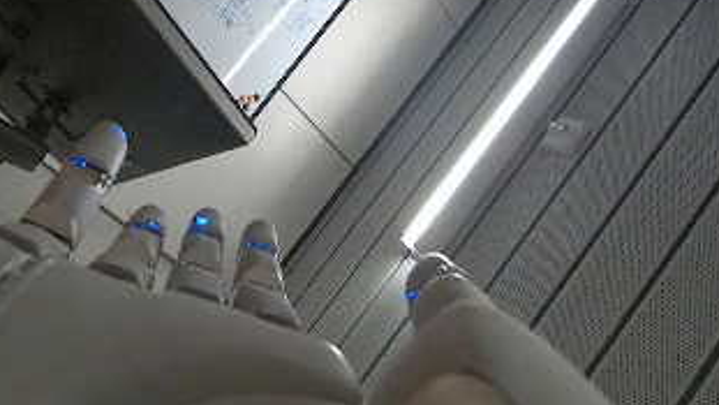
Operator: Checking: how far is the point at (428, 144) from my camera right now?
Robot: Approximately 229.1 centimetres.
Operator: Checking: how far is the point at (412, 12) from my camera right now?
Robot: Approximately 246.9 centimetres.
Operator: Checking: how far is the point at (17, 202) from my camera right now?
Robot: Approximately 139.7 centimetres.
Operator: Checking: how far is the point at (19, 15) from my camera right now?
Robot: Approximately 65.0 centimetres.
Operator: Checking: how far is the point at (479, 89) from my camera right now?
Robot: Approximately 228.7 centimetres.
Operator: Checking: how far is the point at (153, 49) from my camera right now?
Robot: Approximately 59.8 centimetres.
